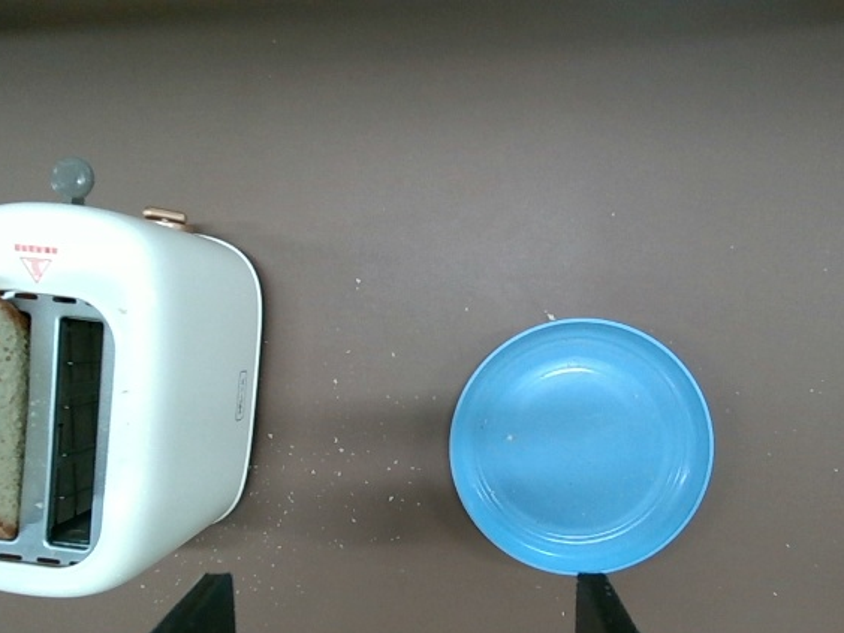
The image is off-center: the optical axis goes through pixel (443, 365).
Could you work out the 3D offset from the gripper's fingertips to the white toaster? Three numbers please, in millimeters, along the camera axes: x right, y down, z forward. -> (-151, -92, 146)
